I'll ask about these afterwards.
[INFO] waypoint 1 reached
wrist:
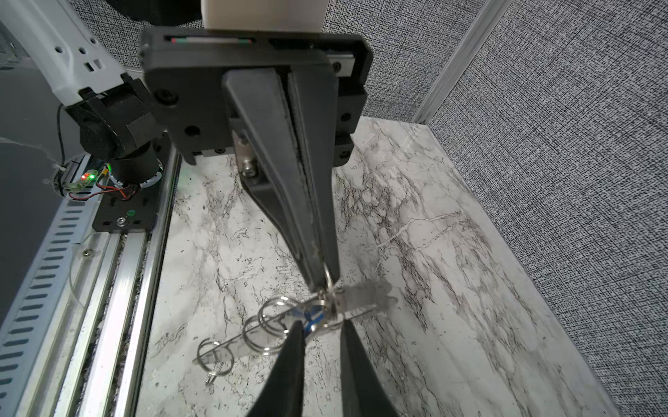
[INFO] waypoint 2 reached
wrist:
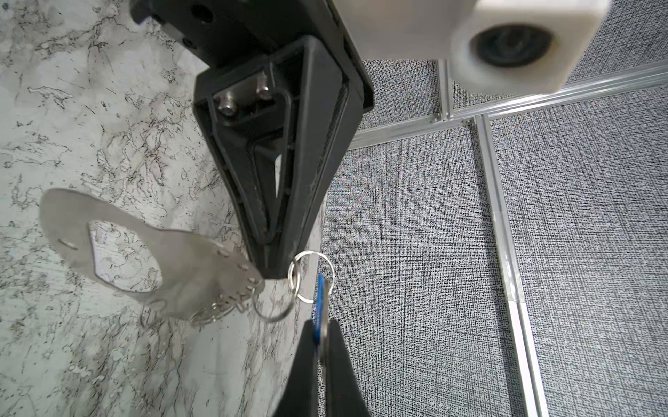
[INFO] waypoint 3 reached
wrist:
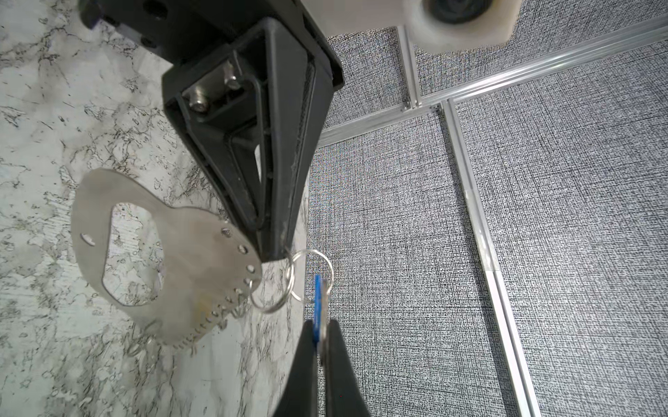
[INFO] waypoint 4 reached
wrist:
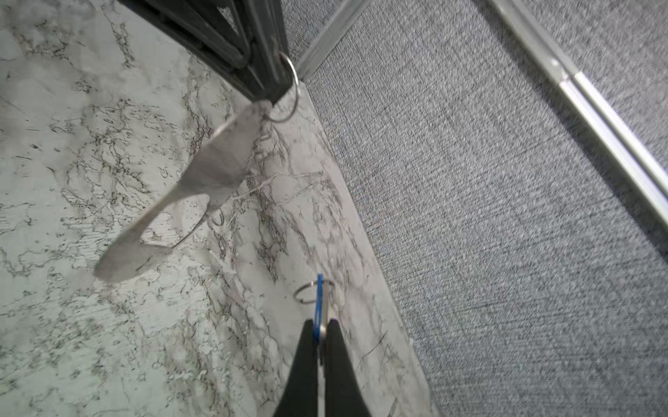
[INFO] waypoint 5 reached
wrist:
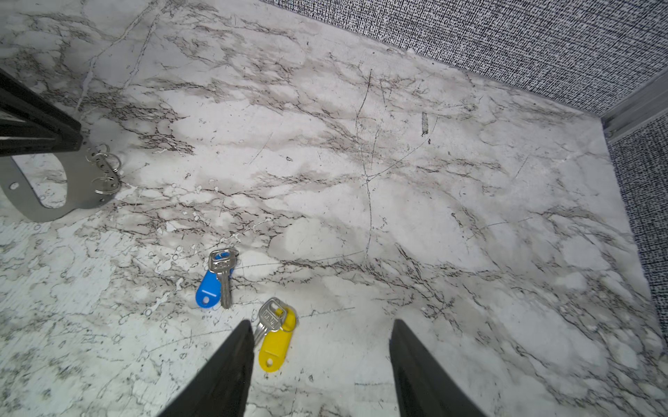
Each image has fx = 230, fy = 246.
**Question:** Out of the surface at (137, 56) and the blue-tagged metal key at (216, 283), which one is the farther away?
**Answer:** surface at (137, 56)

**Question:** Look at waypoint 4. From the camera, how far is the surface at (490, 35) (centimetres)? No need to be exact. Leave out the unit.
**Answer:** 48

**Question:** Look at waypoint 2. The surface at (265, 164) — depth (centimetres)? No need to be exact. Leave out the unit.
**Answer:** 12

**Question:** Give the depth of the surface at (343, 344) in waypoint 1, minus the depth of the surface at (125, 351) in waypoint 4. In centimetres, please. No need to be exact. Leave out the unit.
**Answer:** -15

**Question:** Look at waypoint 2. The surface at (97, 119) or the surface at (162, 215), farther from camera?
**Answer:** surface at (162, 215)

